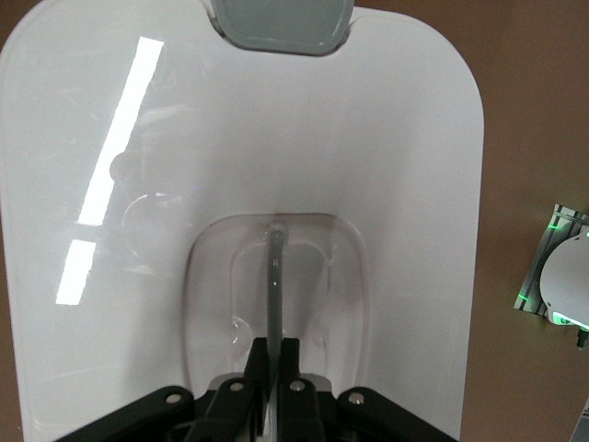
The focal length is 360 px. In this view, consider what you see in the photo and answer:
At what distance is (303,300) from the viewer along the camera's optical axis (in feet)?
0.63

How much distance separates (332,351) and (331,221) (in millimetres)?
72

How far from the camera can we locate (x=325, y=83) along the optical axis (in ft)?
0.57

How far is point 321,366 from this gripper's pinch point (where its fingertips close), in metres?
0.04

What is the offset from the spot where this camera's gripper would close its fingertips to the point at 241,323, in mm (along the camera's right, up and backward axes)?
(-19, 11, -22)

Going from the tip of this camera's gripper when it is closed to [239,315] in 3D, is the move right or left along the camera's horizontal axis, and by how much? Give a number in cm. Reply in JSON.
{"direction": "left", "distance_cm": 2.0}

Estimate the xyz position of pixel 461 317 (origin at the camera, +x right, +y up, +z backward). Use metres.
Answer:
(0.096, -0.054, -0.208)

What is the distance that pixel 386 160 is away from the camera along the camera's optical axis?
187mm

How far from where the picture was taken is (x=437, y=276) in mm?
204

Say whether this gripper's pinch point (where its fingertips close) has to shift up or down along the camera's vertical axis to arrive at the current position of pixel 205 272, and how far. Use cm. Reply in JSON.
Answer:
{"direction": "up", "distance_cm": 3.8}

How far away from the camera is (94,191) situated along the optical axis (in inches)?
6.53

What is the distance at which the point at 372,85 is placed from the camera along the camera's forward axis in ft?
0.58

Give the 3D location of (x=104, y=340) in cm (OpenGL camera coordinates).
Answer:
(-9.6, -5.7, -17.6)

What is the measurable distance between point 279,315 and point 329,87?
0.11m

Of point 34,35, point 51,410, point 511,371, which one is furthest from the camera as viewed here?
point 511,371

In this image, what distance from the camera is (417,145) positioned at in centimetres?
18.9

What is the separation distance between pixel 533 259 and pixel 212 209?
24.50 inches

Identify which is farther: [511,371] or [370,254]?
[511,371]

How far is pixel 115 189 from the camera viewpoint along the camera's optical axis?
0.556 ft

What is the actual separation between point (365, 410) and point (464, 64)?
0.17m

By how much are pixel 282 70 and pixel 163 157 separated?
0.07 meters

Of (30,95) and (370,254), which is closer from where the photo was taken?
(30,95)

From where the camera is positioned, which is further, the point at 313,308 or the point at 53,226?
the point at 313,308

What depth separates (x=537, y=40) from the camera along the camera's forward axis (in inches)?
20.63

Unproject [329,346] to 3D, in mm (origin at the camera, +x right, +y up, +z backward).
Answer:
(18, -67, -196)

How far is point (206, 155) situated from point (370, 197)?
3.46 inches

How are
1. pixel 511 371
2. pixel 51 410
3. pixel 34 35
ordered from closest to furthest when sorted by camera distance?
pixel 34 35 < pixel 51 410 < pixel 511 371
